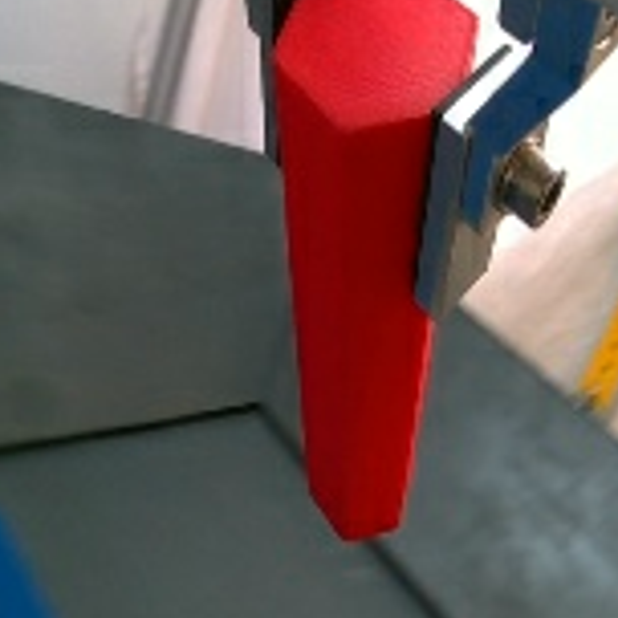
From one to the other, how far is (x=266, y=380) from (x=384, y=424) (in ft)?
1.592

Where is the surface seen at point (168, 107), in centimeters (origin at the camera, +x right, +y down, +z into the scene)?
(-23.0, -24.8, 106.2)

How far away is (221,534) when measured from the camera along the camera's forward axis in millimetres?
495

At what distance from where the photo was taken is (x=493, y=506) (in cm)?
55.6

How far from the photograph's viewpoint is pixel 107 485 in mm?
479

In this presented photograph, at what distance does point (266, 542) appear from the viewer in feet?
1.678

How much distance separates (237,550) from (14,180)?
27.0 centimetres

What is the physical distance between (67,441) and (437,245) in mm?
431

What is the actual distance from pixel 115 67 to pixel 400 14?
1.024m

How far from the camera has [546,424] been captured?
1.911ft

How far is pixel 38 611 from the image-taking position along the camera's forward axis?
0.312m

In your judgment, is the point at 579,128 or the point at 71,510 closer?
the point at 71,510

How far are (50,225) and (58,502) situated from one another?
16.1 centimetres

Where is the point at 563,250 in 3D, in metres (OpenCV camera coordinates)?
(0.281, -0.049, 0.695)

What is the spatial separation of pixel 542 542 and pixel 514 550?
25 mm

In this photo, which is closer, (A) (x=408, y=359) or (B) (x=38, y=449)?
(A) (x=408, y=359)

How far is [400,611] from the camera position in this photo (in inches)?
20.46

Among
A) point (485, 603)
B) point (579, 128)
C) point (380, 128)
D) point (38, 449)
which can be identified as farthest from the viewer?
point (579, 128)

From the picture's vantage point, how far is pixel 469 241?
0.132 m

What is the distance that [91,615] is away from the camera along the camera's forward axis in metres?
0.390

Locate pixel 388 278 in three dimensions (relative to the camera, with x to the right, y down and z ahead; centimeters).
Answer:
(1.9, -0.5, 14.8)

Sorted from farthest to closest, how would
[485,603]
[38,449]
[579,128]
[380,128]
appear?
[579,128] → [485,603] → [38,449] → [380,128]

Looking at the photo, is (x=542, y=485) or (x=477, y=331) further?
(x=477, y=331)
